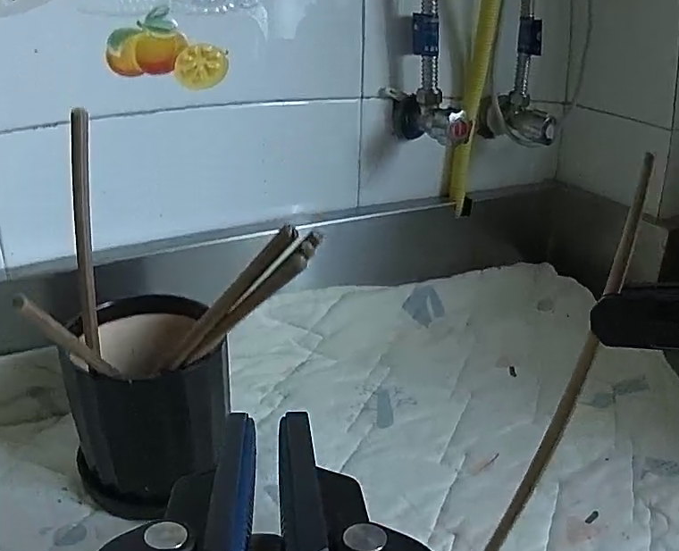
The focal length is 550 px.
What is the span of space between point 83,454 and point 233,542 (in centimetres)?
30.0

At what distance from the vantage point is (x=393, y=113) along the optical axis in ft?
1.724

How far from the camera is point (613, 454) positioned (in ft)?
1.248

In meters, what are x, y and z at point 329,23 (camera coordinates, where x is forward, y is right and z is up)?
(0.453, -0.004, 0.223)

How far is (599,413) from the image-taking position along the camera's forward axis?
42.7cm

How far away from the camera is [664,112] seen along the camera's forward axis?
0.543m

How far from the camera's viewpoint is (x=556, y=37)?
0.615m

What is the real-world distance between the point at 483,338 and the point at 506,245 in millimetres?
165

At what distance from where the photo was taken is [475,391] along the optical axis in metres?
0.460

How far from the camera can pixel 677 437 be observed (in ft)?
1.297

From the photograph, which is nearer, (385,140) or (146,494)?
(146,494)

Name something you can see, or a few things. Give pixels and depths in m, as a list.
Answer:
- quilted cloth (450, 379): 0.474 m
- black utensil holder (144, 389): 0.277 m

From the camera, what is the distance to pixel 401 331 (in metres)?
0.523

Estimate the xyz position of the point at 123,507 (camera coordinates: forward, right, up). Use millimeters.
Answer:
(304, -132, -147)

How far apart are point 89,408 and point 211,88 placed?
10.60 inches

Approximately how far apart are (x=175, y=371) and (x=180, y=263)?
0.168 metres

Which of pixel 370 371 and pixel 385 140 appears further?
pixel 385 140

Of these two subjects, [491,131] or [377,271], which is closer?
[377,271]
